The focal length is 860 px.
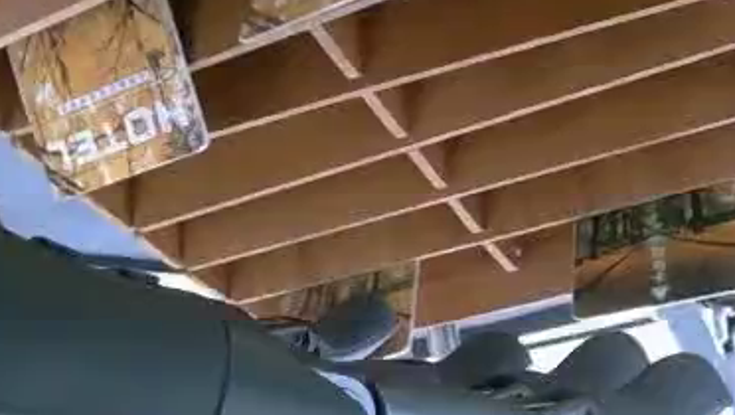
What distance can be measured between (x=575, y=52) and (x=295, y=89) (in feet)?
0.248

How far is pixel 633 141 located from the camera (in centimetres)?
23.2

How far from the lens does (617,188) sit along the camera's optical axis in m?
0.254

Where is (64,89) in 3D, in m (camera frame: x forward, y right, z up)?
(0.238, -0.079, 0.032)

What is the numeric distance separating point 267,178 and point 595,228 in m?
0.100

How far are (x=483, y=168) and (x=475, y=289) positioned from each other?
6.1 centimetres

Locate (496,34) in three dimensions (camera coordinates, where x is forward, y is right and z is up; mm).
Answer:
(208, 32, 43)

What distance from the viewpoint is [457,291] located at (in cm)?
30.2

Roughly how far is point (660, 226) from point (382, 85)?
0.094m

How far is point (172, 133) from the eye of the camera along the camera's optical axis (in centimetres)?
22.6

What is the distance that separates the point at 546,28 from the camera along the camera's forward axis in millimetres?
202

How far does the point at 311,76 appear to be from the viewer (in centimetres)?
23.2

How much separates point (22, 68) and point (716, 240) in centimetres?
19.6

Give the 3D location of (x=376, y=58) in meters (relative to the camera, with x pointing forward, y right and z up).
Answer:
(0.223, 0.003, 0.039)

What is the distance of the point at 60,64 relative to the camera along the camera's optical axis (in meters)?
0.237

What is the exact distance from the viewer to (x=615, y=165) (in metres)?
0.255

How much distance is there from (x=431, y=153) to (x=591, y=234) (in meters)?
0.056

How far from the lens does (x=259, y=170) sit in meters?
0.264
